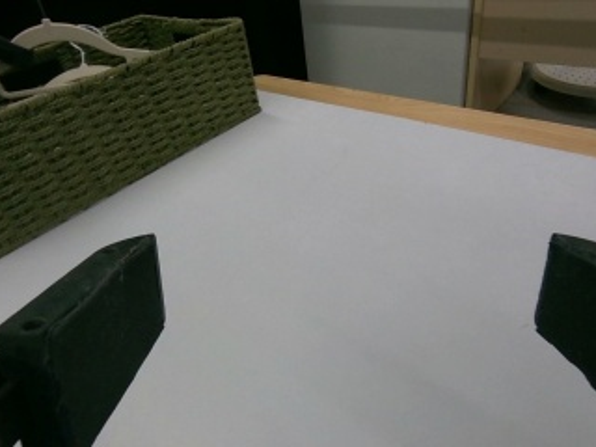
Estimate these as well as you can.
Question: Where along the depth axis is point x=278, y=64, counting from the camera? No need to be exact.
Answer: 1578 mm

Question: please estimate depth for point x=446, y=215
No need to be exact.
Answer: 336 mm

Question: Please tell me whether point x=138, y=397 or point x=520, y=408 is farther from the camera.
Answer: Point x=138, y=397

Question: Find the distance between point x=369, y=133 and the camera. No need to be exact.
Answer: 470 mm

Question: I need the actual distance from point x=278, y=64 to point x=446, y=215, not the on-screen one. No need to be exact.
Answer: 1399 mm

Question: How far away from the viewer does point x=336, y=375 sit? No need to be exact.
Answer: 241 mm

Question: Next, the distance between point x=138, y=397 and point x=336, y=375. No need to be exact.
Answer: 123 mm

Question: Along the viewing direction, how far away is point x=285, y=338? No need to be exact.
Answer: 268 mm

